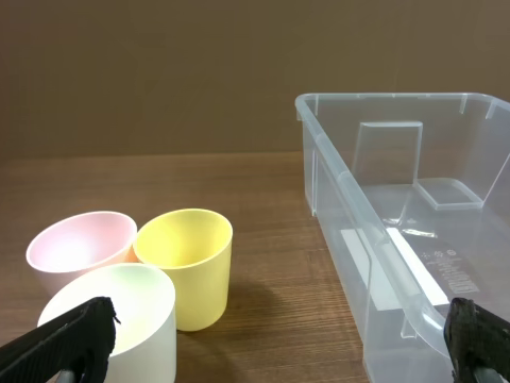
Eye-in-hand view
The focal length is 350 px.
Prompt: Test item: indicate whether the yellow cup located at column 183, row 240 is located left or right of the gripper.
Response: left

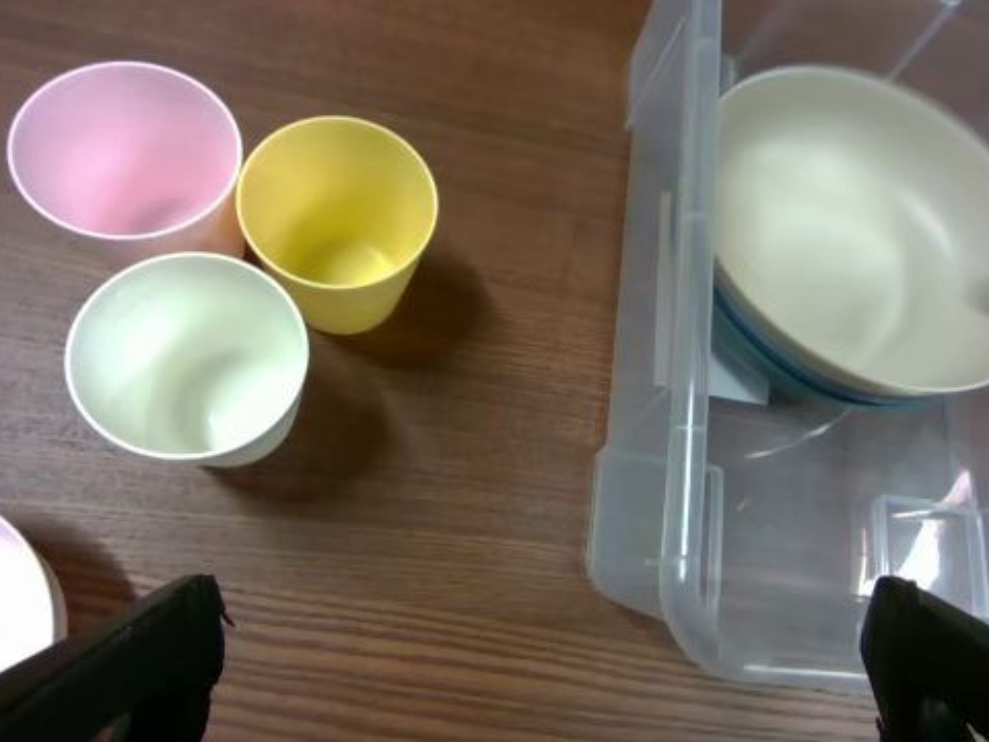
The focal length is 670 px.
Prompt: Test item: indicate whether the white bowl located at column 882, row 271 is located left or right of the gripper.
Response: right

